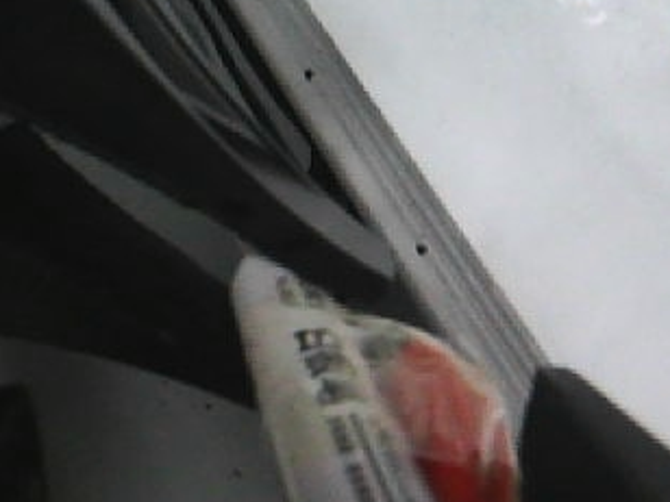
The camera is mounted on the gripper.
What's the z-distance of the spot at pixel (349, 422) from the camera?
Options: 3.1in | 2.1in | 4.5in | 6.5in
4.5in
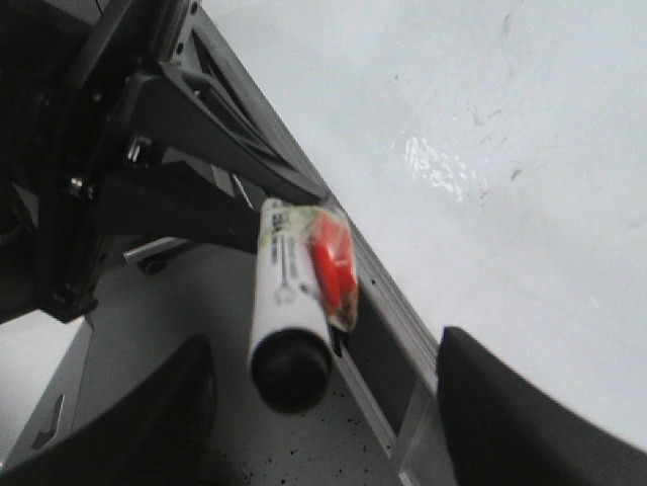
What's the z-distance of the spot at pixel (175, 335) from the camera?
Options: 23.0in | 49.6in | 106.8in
49.6in
